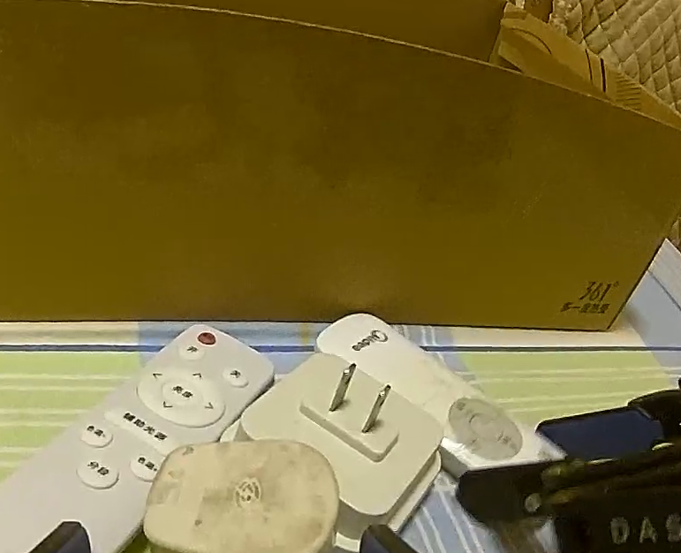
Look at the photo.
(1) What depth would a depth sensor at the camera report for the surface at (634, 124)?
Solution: about 26.8 cm
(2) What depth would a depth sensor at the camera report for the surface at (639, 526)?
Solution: about 14.2 cm
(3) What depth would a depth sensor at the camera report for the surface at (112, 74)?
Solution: about 18.9 cm
